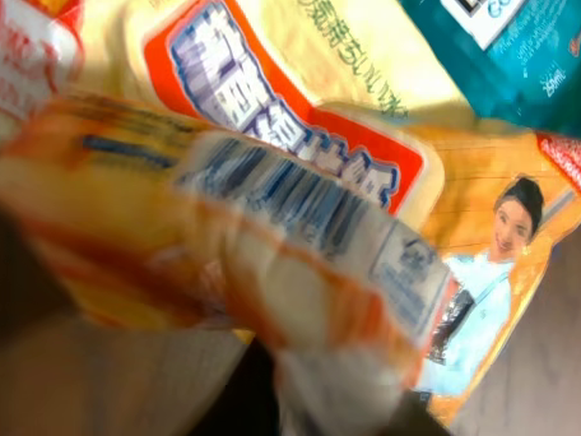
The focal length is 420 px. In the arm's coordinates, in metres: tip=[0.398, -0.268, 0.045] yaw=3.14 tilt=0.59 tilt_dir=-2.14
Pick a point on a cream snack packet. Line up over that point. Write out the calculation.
Cream snack packet: pixel (5, 35)
Going straight down, the gripper lands at: (251, 310)
Offset right in the picture: about -0.075 m
Offset up in the picture: about 0.084 m
Picture right, in the arm's axes = (cos(yaw), sin(yaw)) = (cos(3.14), sin(3.14)) = (-1.000, 0.002)
Picture up, in the arm's axes = (-sin(yaw), cos(yaw)) = (-0.002, -1.000)
Move = offset right * picture right + offset up * picture up = -0.075 * (-1.000, 0.002) + 0.084 * (-0.002, -1.000) = (0.075, -0.084) m
New position = tip + move = (0.398, -0.268) + (0.075, -0.084) = (0.473, -0.352) m
Length of the move = sqrt(0.075^2 + (-0.084)^2) = 0.113 m
Lined up before moving (within 0.02 m)? 0.113 >= 0.02, so no
